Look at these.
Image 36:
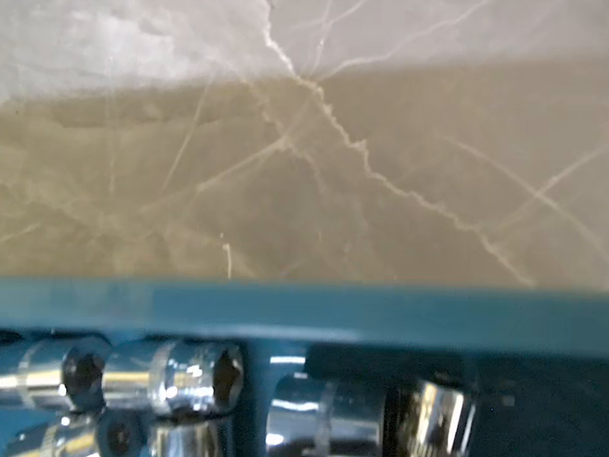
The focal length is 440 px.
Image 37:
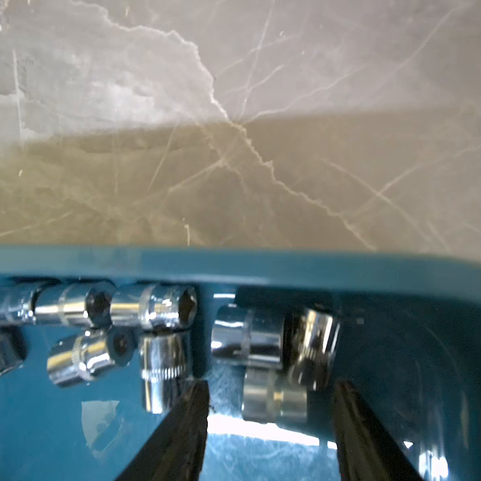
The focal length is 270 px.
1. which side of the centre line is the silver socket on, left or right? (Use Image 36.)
left
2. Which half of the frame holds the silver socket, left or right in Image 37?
left
